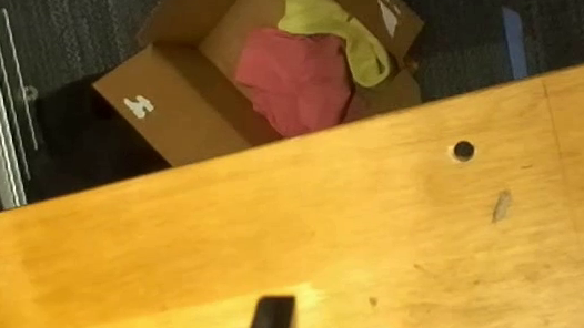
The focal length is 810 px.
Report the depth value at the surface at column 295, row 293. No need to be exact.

That's 39 cm.

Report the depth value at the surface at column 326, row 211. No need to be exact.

That's 38 cm.

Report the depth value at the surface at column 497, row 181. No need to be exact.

That's 36 cm.

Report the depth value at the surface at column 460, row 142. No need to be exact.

That's 36 cm.

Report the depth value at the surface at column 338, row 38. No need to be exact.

That's 117 cm.

